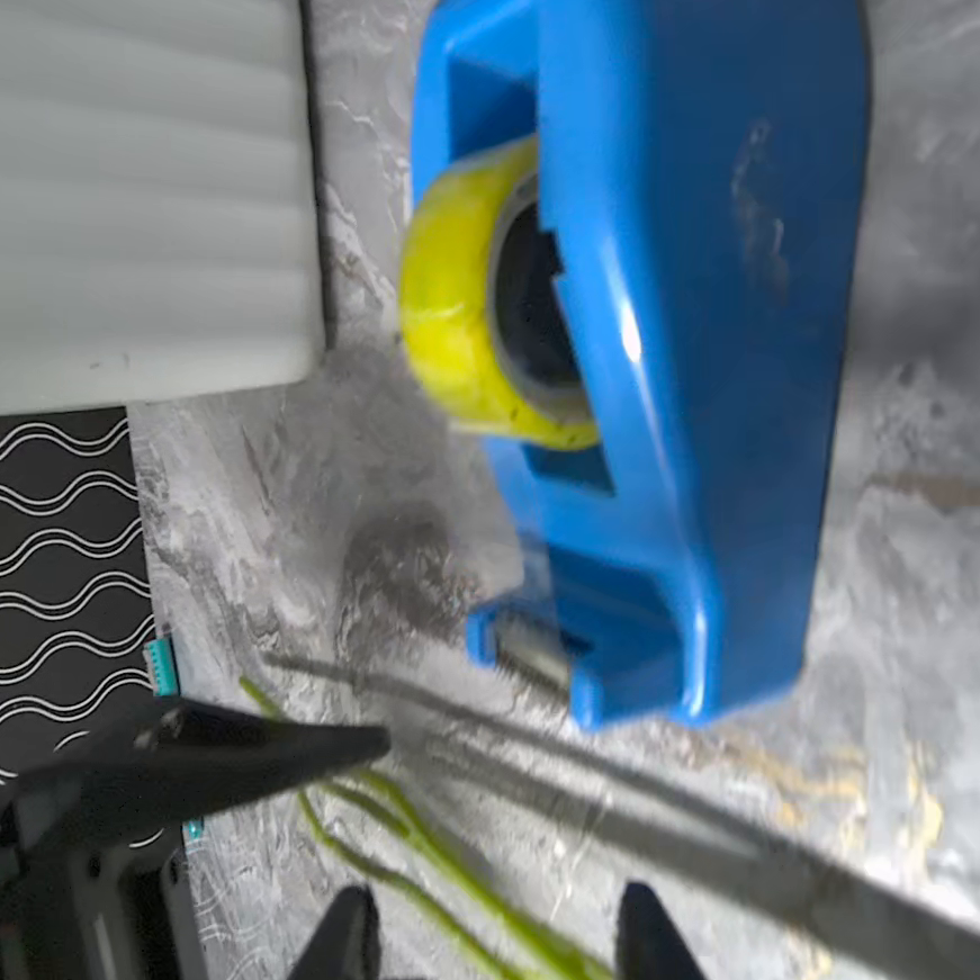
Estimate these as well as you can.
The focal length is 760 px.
Side to side, the width of the tape is about 0.023 m.
Along the camera's viewing axis, the tape is 0.104 m out.
